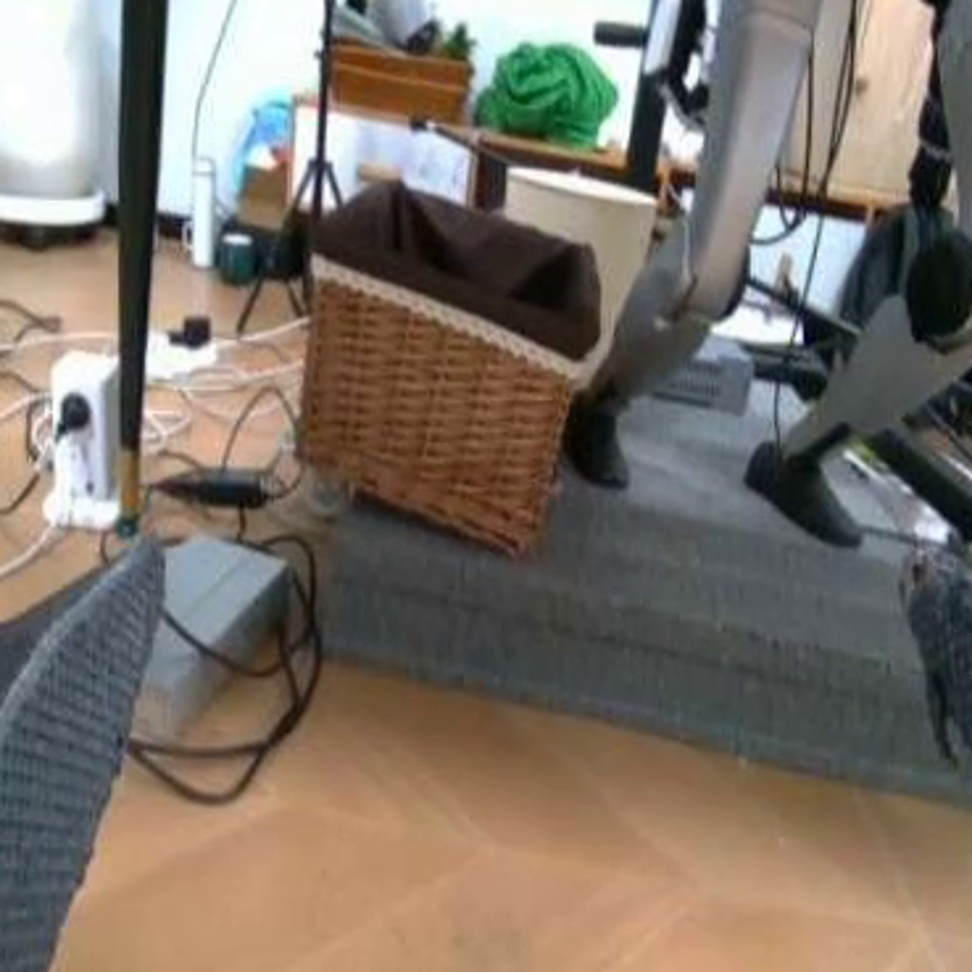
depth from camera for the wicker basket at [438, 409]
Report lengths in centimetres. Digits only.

94.0

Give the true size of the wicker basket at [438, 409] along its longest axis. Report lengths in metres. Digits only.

0.285

